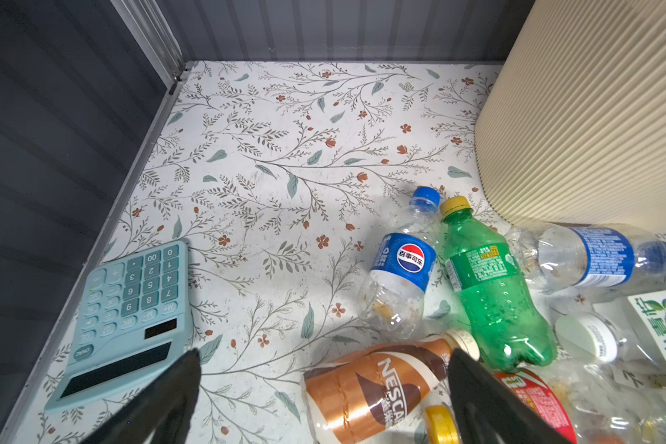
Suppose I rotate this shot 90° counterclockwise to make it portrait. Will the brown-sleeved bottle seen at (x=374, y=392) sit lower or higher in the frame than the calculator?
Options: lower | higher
higher

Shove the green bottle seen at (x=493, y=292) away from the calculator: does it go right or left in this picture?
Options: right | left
right

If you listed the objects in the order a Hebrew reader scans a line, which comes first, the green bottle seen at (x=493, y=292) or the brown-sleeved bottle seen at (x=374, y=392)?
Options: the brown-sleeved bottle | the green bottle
the green bottle

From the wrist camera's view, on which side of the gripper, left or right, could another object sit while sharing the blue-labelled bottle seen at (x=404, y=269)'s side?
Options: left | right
right

